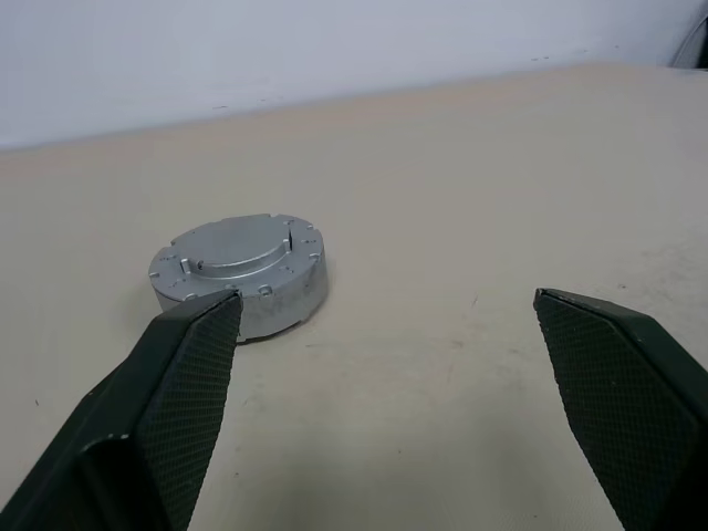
Which one's further back, the spot at pixel [305, 357] or the spot at pixel [329, 493]?
Answer:
the spot at pixel [305, 357]
Tell me how far into the scene the lid at [231, 245] sits, measured from the camera.
Answer:
20 cm
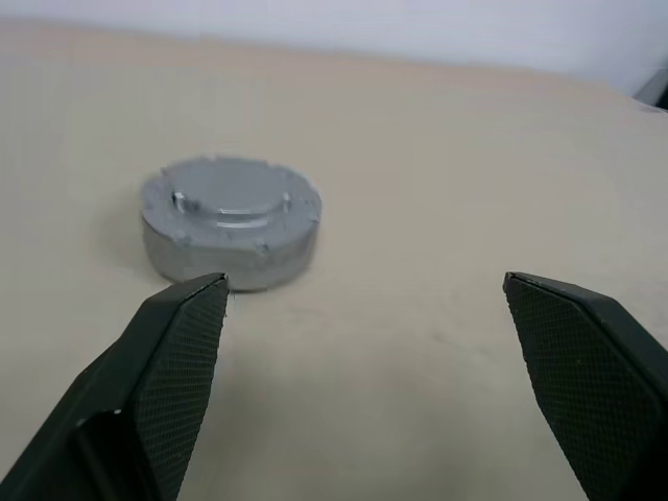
Which one's further back, the spot at pixel [297, 395] or the motor housing at [229, 257]?
Answer:
the motor housing at [229, 257]
Tell me how far into the scene the lid at [231, 197] sits, measured from the camera.
Answer:
17 cm
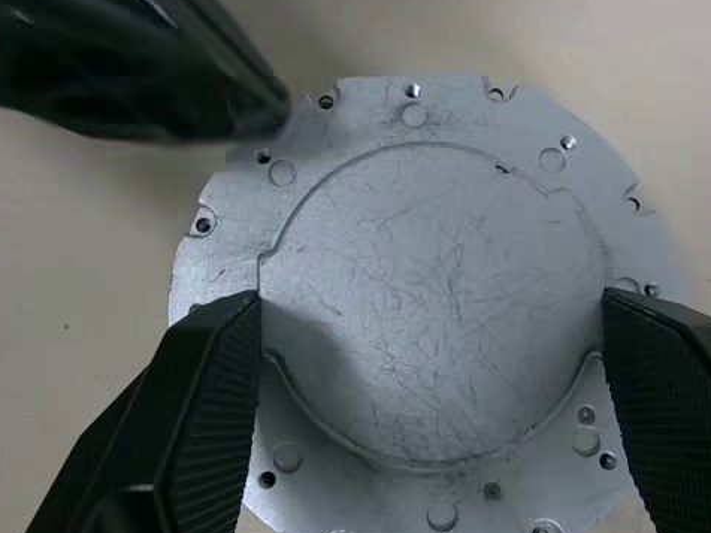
Tell me how far into the scene the spot at pixel [577, 348] sits, measured from the camera.
Answer:
9 cm
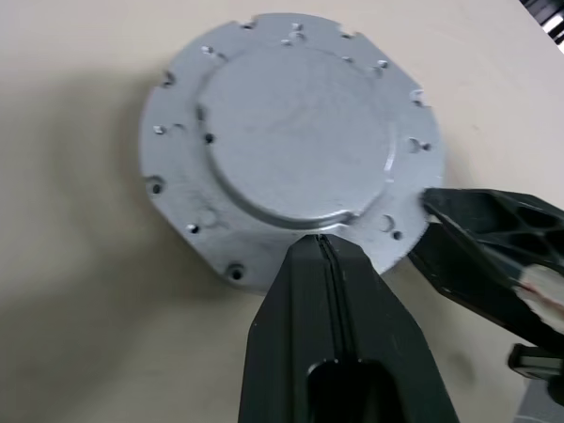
Tell me how far into the scene the flat pale-grey round lid at [298, 138] sits, measured from the camera.
Answer:
10 cm
